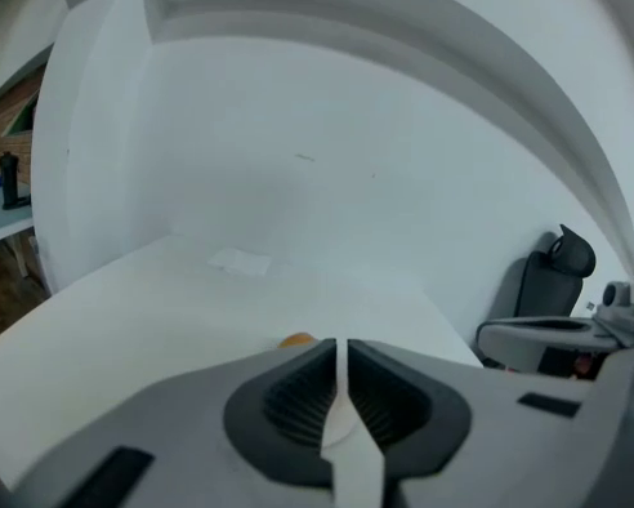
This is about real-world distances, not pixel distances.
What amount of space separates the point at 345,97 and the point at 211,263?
0.51 metres

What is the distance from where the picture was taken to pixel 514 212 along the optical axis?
1.460ft

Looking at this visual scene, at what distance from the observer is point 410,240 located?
502 millimetres

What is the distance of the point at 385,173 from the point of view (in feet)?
1.45

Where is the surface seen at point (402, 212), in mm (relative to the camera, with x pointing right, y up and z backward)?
(226, 112, -475)

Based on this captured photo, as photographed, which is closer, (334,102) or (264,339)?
(264,339)

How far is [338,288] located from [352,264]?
9.3 centimetres

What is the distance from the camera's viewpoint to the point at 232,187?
18.69 inches

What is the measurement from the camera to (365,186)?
0.46m

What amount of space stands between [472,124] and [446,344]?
1.921 feet

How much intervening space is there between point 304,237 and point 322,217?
73mm

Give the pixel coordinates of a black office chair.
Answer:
(556,277)

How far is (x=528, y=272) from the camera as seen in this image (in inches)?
17.46

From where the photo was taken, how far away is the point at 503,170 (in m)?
0.40

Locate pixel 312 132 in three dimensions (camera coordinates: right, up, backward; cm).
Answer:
(-1.8, 28.9, -41.8)

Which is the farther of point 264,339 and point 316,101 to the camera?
point 316,101

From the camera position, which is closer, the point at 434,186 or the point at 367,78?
the point at 367,78

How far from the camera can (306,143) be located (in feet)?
1.41
